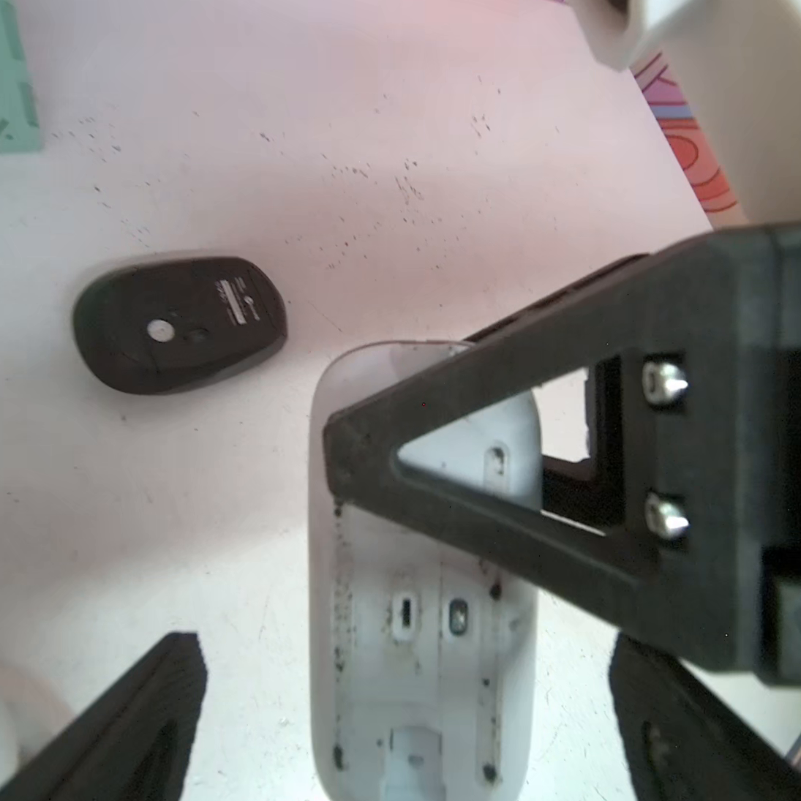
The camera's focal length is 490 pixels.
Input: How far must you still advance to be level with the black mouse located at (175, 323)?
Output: Estimated 0.150 meters.
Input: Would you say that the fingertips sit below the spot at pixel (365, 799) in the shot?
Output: No.
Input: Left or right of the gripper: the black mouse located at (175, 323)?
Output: Left, judging by the image.
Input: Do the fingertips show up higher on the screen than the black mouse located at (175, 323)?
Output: No.
